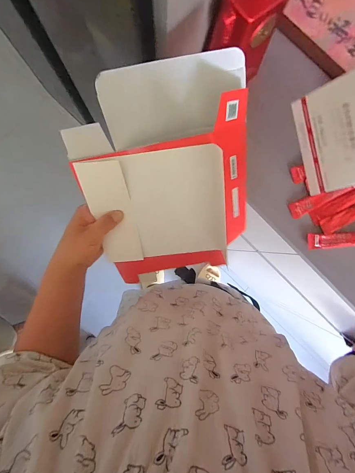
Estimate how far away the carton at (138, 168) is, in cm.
33.0
